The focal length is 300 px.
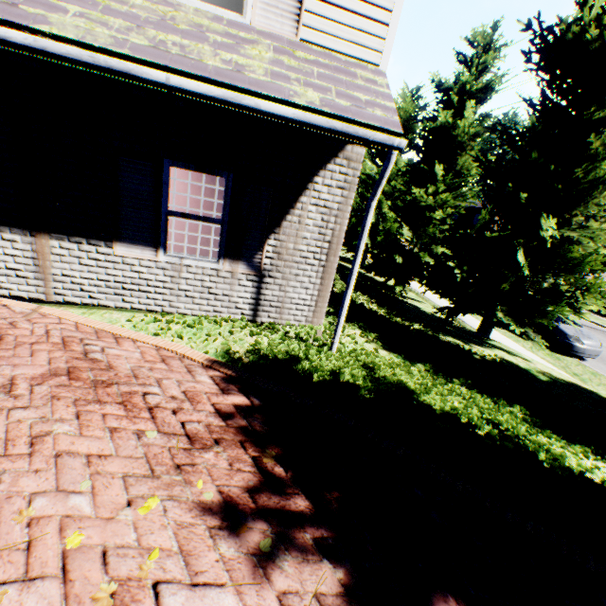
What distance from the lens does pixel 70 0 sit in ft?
10.9

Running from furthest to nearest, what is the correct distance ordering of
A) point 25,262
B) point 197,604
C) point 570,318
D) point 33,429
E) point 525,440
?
point 570,318 → point 25,262 → point 525,440 → point 33,429 → point 197,604

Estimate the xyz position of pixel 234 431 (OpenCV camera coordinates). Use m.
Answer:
(-0.70, 1.31, 3.09)

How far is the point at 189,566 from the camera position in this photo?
1949 mm

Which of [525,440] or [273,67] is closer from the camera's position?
[273,67]

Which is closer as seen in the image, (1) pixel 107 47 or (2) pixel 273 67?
(1) pixel 107 47

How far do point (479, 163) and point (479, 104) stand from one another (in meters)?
4.98

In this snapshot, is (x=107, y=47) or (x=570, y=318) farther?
(x=570, y=318)

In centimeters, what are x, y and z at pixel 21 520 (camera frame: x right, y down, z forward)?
(-189, 146, 204)

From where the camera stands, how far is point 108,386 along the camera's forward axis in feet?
11.2

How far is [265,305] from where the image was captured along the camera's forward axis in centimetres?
580

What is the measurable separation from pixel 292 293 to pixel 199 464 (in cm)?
360

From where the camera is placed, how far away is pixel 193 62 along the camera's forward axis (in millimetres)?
3385

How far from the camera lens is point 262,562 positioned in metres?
2.04

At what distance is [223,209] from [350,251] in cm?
1565

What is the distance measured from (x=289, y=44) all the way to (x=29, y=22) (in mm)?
2920

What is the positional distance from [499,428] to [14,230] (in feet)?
25.5

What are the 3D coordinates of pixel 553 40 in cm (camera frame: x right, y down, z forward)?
(643, -675, 779)

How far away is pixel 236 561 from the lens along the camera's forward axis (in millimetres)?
2021

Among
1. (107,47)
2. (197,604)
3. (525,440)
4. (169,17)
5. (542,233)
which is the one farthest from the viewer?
(542,233)

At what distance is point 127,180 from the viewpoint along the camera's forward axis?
15.1ft

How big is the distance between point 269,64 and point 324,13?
4.60ft

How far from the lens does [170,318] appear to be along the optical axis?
5395 mm
